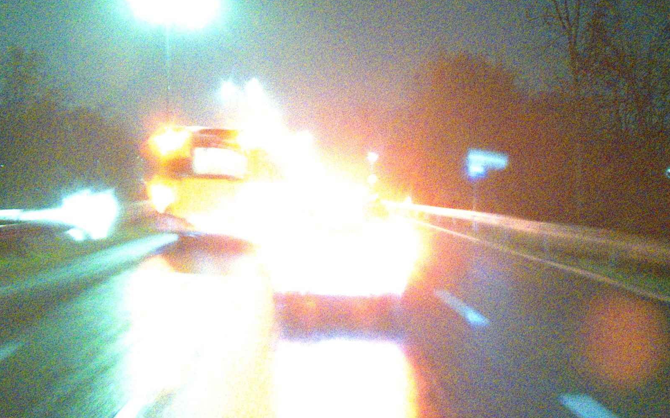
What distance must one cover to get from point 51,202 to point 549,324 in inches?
2033

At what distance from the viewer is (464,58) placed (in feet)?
135

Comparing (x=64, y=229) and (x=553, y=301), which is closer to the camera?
(x=553, y=301)

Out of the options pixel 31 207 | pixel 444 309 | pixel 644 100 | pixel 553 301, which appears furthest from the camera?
pixel 31 207

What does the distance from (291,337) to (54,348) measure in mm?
2428

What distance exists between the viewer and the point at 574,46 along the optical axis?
109 ft

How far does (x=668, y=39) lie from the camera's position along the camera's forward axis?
33047mm

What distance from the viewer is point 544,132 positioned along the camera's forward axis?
89.8 feet

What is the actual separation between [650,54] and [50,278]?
119 feet

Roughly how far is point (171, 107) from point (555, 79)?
18.5 meters

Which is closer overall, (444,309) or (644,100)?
(444,309)

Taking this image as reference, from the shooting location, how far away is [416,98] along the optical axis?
42076 mm

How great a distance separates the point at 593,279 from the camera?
12.7 meters

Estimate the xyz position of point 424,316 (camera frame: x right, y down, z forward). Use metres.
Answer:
(1.13, 1.29, 8.54)

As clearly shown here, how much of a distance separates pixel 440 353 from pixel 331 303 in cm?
193

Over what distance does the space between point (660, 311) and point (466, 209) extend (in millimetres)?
18862

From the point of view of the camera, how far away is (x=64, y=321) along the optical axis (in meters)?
8.02

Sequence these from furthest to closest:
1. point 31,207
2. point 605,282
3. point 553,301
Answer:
point 31,207
point 605,282
point 553,301

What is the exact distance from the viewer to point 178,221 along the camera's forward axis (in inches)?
701

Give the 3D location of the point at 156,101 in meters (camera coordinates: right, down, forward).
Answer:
(-7.91, -4.54, 30.10)

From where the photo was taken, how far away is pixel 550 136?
109 feet

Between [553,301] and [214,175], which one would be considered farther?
[214,175]

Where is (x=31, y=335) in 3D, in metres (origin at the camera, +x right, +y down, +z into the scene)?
(-3.24, 1.29, 7.28)
